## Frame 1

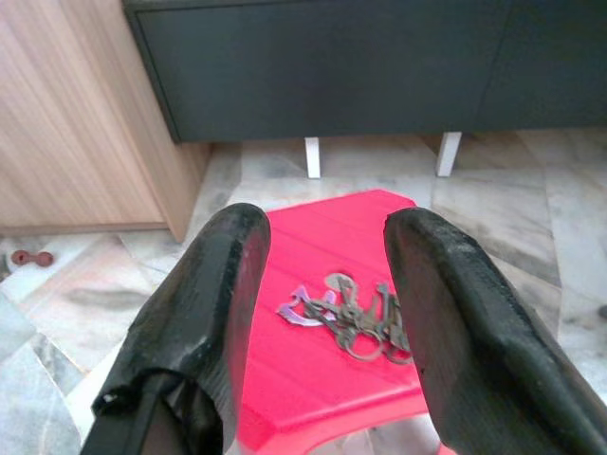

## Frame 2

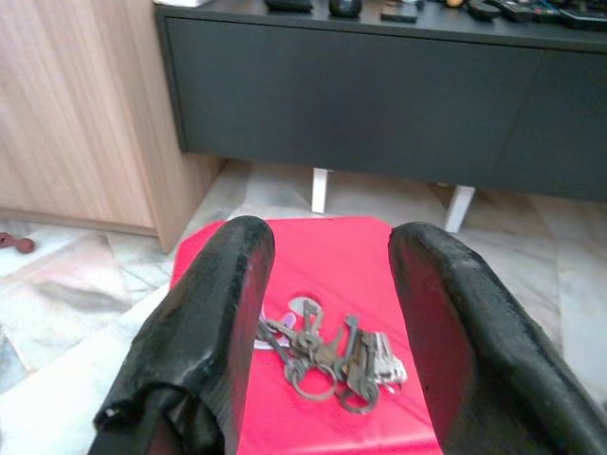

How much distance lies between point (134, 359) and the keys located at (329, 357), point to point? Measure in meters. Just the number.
0.268
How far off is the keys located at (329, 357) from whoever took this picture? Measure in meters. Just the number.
0.309
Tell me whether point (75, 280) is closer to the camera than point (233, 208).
Yes
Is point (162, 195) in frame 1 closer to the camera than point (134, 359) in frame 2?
No
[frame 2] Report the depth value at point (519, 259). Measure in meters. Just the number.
1.007
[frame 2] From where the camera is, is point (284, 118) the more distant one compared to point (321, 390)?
Yes
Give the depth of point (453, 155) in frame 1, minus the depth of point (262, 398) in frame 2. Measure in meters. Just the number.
0.783
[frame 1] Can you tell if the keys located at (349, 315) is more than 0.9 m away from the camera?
No
